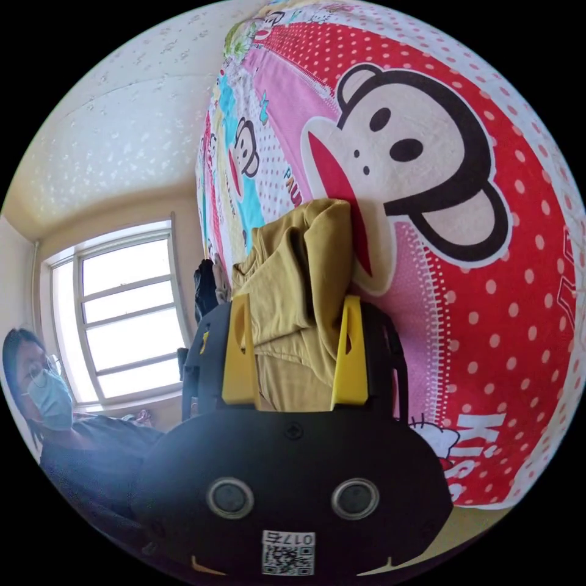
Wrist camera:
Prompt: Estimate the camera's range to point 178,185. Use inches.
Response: 46.4 inches.

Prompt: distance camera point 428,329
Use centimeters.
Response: 8.3 centimeters.

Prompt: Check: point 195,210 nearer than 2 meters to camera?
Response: Yes.

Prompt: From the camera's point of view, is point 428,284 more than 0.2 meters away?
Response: No.

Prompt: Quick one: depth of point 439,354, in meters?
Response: 0.076 meters.

